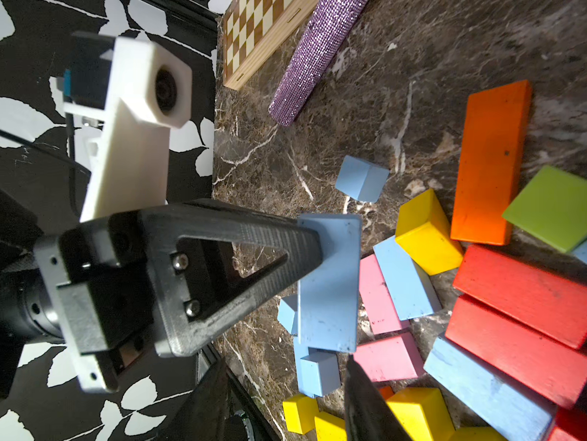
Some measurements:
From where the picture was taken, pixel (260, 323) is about 40.4 cm away.
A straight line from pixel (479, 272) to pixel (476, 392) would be 7.2 cm long.
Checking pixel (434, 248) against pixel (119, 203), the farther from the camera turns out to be pixel (434, 248).
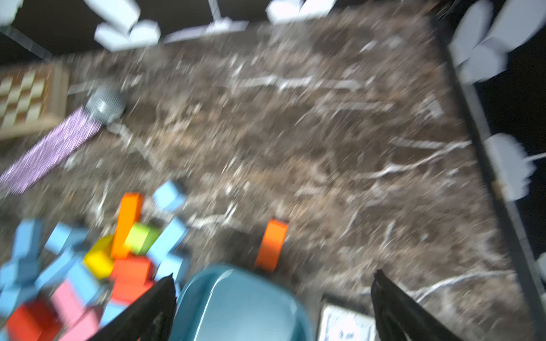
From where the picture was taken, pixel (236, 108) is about 36.0 cm away.
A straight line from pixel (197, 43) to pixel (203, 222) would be 34.7 cm long.
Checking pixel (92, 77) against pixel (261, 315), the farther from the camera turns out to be pixel (92, 77).
